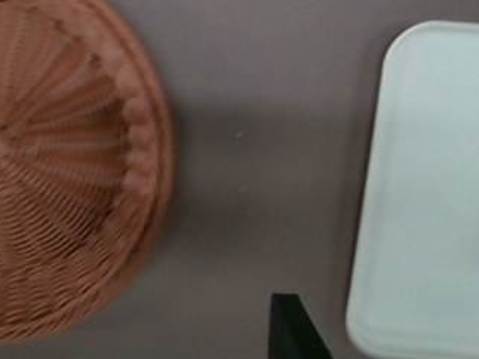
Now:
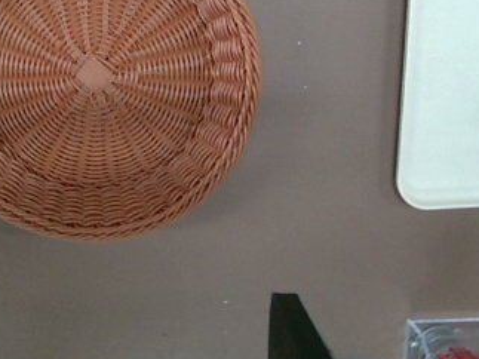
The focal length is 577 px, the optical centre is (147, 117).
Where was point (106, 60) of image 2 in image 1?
[2, 128]
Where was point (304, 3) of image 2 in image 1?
[249, 88]
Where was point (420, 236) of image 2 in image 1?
out of view
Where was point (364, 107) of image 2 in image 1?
[313, 221]
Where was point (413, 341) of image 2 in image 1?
out of view
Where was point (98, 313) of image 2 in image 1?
out of view
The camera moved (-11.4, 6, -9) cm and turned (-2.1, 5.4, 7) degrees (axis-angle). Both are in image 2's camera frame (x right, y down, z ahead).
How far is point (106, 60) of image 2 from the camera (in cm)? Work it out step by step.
Same point in image 1: (2, 128)
Lens distortion: small
Corrected for the turn = (2, 128) rotated by (2.1, -5.4, -7) degrees = (-56, 128)
Parallax in x = -56 - 106 = -162 px
Pixels from centre = -56 - 147 = -203 px
Depth = (focal length × move right - pixels from centre × move ahead) / parallax = (577 × (-11.4) - (-203) × (-9)) / (-162) = (-6577.8 - 1827) / (-162) = -8404.8 / (-162) = 51.9 cm
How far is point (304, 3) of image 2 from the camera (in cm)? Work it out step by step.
Same point in image 1: (249, 88)
Lens distortion: small
Corrected for the turn = (249, 88) rotated by (2.1, -5.4, -7) degrees = (188, 58)
Parallax in x = 188 - 304 = -116 px
Pixels from centre = 188 - 147 = 41 px
Depth = (focal length × move right - pixels from centre × move ahead) / parallax = (577 × (-11.4) - 41 × (-9)) / (-116) = (-6577.8 - (-369)) / (-116) = -6208.8 / (-116) = 53.5 cm
